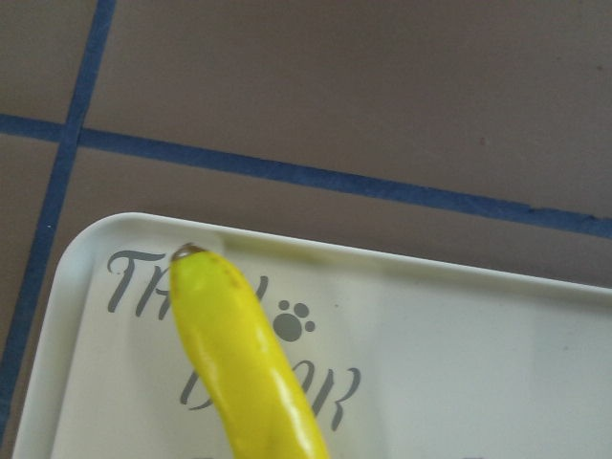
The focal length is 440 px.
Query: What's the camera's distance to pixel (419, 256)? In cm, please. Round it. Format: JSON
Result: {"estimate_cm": 22}
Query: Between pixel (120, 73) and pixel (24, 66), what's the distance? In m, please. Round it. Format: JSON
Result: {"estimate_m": 0.05}
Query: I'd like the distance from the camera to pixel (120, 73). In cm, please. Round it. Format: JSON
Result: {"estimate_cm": 23}
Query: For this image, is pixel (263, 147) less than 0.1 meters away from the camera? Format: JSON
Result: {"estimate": false}
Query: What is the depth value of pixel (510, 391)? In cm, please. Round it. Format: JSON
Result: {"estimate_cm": 21}
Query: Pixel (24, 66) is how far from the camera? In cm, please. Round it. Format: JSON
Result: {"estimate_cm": 23}
